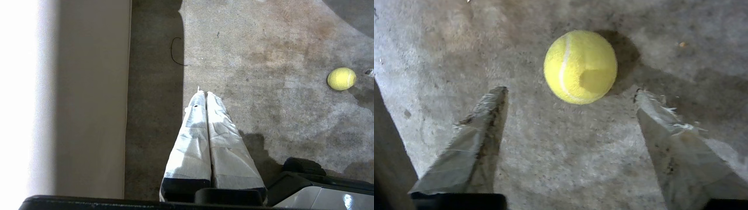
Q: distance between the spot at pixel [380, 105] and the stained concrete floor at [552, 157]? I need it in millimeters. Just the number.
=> 441
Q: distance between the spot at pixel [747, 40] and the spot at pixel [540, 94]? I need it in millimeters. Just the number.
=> 199
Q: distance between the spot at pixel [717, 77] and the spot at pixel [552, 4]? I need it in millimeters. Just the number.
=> 168
